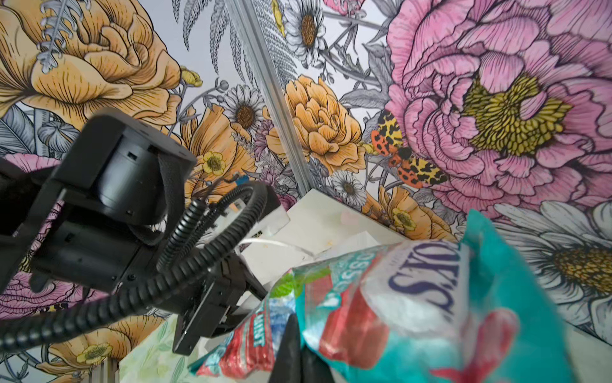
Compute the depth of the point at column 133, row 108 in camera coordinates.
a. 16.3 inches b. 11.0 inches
a
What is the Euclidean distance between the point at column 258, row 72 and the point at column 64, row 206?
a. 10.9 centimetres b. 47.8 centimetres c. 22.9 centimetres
b
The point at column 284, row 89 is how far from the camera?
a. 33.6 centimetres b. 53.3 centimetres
b
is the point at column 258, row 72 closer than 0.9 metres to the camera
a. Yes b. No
a
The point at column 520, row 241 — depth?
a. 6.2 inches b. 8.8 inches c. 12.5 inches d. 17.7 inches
c
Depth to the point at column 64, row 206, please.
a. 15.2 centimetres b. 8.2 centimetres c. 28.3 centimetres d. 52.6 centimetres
a
